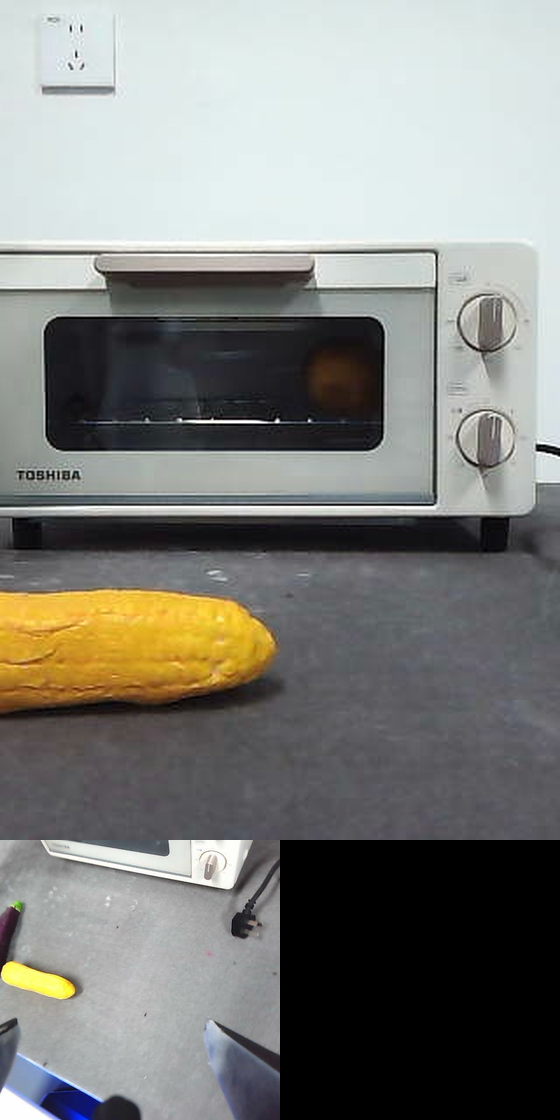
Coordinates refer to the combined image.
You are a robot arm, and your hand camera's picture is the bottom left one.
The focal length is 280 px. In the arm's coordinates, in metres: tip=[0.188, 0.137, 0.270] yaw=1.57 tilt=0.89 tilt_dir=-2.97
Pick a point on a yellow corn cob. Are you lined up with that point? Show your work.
Yellow corn cob: at (37, 980)
Where the gripper would land if lowered vertically: (151, 1088)
Offset right in the picture ≈ -0.167 m
Offset up in the picture ≈ 0.155 m
Picture right, in the arm's axes = (cos(yaw), sin(yaw)) = (cos(1.57), sin(1.57)) = (0.001, 1.000)
Picture up, in the arm's axes = (-sin(yaw), cos(yaw)) = (-1.000, 0.001)
Move = offset right * picture right + offset up * picture up = -0.167 * (0.001, 1.000) + 0.155 * (-1.000, 0.001) = (-0.155, -0.167) m
New position = tip + move = (0.188, 0.137) + (-0.155, -0.167) = (0.033, -0.030) m
Distance to move = sqrt((-0.155)^2 + (-0.167)^2) = 0.228 m
Lined up (within 0.02 m)? 0.228 >= 0.02, so no
